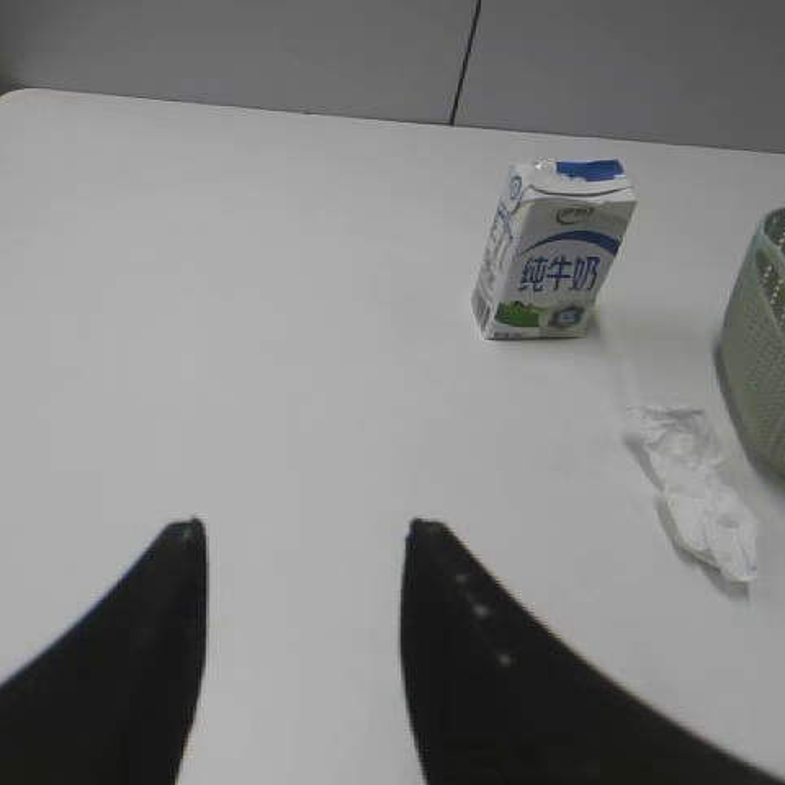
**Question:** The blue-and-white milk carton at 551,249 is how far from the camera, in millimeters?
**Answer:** 468 millimeters

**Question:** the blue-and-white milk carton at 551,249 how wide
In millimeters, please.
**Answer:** 74 millimeters

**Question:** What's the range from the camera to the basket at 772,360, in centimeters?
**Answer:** 42.5 centimeters

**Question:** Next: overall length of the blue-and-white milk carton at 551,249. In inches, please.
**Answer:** 4.5 inches

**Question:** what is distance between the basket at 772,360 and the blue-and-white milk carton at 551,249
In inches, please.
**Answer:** 5.0 inches

